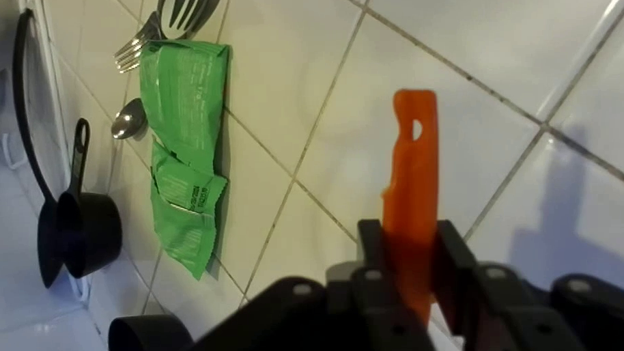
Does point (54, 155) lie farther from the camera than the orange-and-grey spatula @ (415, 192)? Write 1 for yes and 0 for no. 1
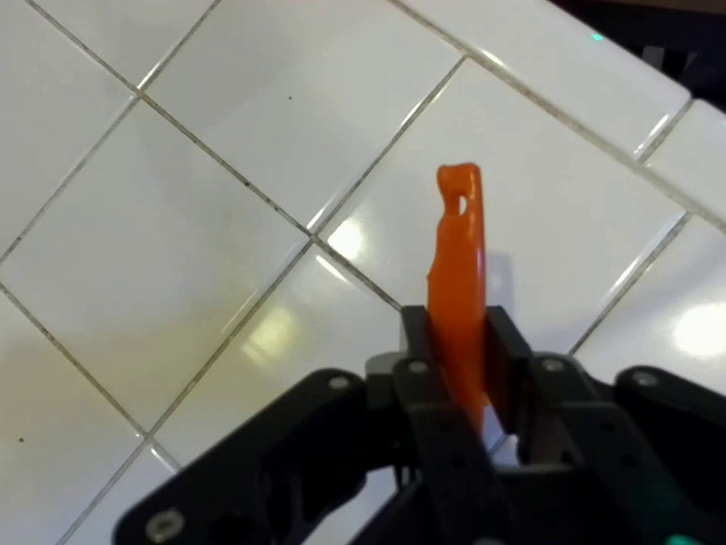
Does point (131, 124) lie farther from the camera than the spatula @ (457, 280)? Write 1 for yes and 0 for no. 1
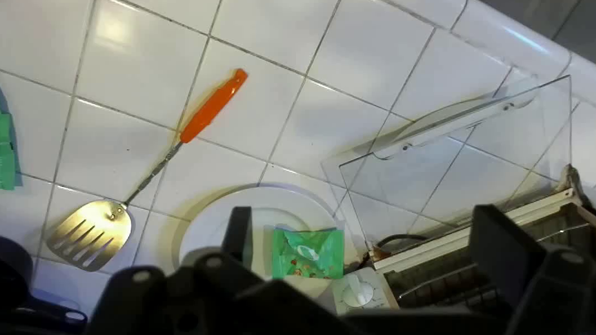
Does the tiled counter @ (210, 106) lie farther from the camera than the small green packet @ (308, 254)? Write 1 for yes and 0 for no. 0
